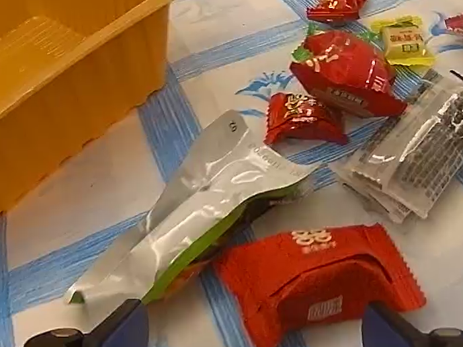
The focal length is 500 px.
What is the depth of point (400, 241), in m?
0.196
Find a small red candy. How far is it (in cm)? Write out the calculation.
Pixel: (302, 118)
Opposite edges: (267, 118), (341, 118)
Span in the image = 341 - 267 = 74 px
Actual span ≈ 3.6 cm
Depth = focal length * actual span / span in the image = 500 * 3.6 / 74 = 24.3 cm
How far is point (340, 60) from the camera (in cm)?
21.1
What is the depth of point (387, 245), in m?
0.184
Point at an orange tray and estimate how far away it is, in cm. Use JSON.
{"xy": [19, 66], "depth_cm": 35.3}
